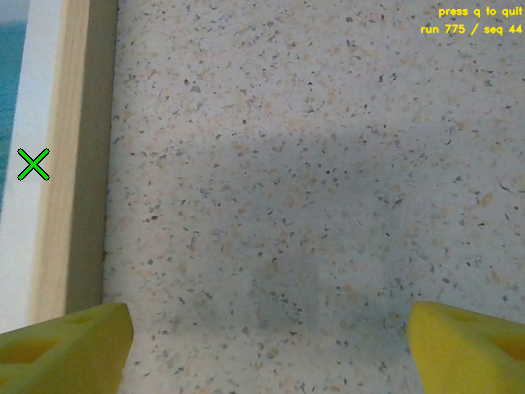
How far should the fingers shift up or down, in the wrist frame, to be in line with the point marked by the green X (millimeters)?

18 millimeters up

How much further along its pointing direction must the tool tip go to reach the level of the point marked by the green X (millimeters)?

82 millimeters

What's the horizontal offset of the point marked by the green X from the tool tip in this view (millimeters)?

117 millimeters to the left

